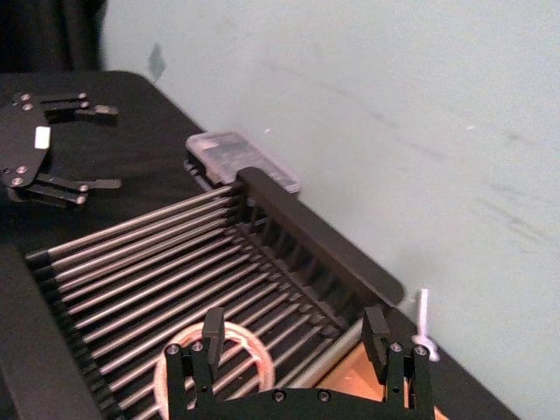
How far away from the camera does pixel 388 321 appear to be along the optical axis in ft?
1.247

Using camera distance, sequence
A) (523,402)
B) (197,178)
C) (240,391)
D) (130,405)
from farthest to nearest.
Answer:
1. (197,178)
2. (523,402)
3. (240,391)
4. (130,405)

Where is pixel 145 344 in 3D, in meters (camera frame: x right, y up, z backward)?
(-0.113, -0.107, -0.284)

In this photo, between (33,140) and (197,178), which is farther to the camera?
(197,178)

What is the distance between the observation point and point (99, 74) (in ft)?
2.209

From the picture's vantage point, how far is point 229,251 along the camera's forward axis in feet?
1.255

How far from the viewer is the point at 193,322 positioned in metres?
0.314

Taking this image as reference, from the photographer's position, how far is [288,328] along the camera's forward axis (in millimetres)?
332

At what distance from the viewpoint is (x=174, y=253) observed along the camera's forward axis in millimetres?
366

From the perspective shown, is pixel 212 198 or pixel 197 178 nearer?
pixel 212 198

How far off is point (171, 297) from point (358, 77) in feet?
0.944

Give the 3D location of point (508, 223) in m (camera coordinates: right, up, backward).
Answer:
(0.195, -0.007, -0.294)

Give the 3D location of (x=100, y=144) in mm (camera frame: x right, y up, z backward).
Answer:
(-267, 103, -503)

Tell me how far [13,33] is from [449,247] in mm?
967

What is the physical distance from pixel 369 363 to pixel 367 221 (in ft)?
0.516

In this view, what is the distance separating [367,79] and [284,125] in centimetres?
13.7

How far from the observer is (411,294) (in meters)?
0.391

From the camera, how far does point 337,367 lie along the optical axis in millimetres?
284

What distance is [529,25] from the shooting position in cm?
24.4

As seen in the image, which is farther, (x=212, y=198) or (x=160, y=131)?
(x=160, y=131)

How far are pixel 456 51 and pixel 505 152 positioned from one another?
0.093 m

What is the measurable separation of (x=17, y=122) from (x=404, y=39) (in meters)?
0.333

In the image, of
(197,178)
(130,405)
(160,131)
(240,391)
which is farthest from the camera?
(160,131)
